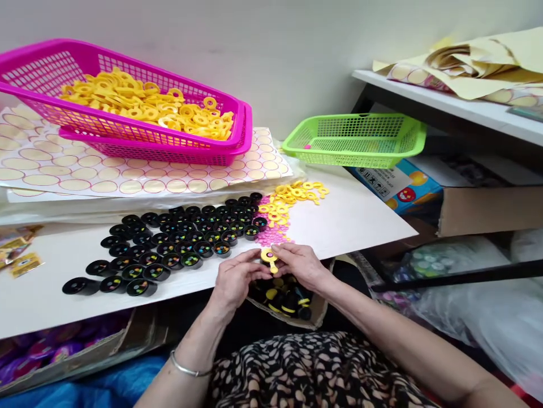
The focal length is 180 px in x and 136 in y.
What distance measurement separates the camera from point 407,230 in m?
0.45

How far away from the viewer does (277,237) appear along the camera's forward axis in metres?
0.40

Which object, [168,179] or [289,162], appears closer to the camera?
[168,179]

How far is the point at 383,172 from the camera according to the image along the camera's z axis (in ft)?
1.99

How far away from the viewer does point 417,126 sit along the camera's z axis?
476 mm

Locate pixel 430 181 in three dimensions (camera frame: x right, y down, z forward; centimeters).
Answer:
(41.0, -7.8, 48.1)

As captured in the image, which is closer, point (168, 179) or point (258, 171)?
point (168, 179)

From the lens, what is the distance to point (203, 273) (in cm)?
33.6

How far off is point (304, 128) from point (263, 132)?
0.19m

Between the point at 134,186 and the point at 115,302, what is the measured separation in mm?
274

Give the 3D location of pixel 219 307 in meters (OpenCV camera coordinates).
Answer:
(-0.073, 0.190, 0.248)

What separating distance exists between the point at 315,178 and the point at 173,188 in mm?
400

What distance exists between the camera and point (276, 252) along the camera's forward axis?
0.32 m

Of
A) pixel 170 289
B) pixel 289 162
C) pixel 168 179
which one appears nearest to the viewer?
pixel 170 289

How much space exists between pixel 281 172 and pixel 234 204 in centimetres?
15.9

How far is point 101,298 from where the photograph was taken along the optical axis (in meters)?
0.29

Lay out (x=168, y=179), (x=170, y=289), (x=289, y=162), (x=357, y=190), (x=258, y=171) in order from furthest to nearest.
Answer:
(x=357, y=190) > (x=289, y=162) > (x=258, y=171) > (x=168, y=179) > (x=170, y=289)

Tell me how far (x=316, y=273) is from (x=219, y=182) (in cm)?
29.5

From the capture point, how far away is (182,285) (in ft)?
1.05

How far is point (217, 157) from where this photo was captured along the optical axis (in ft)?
1.24

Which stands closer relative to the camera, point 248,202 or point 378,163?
point 248,202

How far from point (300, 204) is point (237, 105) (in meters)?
0.35

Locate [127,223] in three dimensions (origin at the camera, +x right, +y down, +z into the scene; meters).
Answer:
(-0.295, 0.053, 0.357)
